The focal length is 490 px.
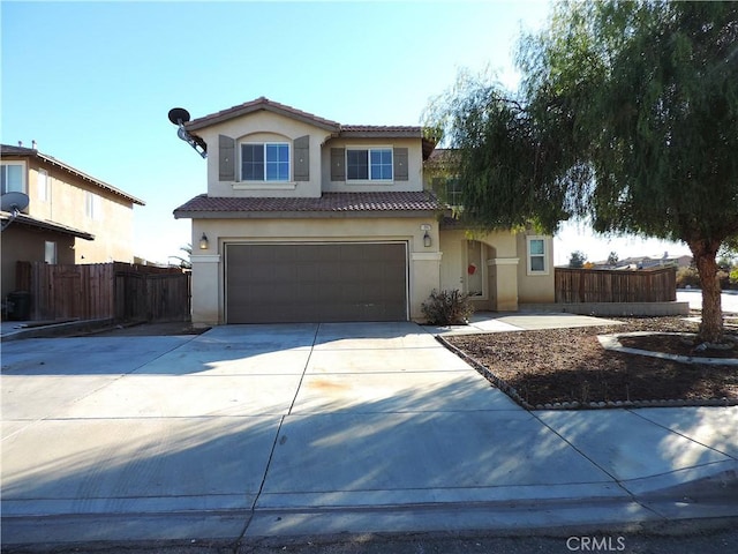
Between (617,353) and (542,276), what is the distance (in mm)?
9906

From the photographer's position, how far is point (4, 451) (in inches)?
189

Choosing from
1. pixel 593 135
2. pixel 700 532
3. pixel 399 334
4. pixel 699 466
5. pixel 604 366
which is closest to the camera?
pixel 700 532

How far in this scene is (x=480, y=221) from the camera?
9000 mm

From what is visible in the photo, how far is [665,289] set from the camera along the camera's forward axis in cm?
1972

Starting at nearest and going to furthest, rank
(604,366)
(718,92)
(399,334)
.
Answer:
(718,92)
(604,366)
(399,334)

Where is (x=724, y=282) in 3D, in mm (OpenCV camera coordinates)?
(28597, 417, 39375)

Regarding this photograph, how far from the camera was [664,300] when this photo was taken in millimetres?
19828

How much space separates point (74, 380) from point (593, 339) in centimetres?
1012

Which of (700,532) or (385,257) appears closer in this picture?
(700,532)

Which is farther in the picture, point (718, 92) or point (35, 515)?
point (718, 92)

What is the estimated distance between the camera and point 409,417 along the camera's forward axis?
578 centimetres

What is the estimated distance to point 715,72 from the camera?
19.4ft

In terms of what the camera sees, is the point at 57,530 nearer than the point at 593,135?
Yes

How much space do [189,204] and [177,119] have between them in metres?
4.38

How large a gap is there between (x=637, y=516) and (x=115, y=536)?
12.5 feet

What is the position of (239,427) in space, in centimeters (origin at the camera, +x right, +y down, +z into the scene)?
(-144, 167, 543)

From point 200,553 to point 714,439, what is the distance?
4960 millimetres

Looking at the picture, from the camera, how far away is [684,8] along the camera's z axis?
6340 mm

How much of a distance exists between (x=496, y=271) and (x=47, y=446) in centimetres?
1528

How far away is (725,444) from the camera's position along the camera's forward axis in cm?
484

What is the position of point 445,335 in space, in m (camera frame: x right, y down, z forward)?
(1.90, 1.45, 12.16)

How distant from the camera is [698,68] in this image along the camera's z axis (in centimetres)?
613
